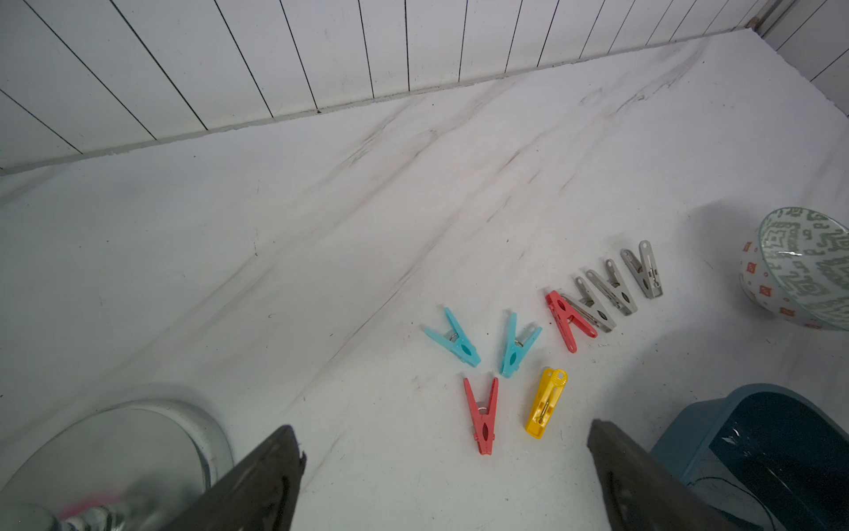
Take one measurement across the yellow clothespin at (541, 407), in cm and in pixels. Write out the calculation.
Physical span ≈ 5.5 cm
Edges: (530, 434), (558, 369)
Apparent span = √((558 − 530)² + (434 − 369)²) = 71 px
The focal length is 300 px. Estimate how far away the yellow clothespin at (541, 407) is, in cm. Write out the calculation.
Depth = focal length × physical span / apparent span = 300 × 5.5 / 71 = 23.2 cm
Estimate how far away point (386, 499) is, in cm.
22.7
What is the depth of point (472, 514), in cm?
22.8
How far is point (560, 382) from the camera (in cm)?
24.5
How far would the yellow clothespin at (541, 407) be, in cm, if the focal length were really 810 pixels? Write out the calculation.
Depth = focal length × physical span / apparent span = 810 × 5.5 / 71 = 62.7 cm
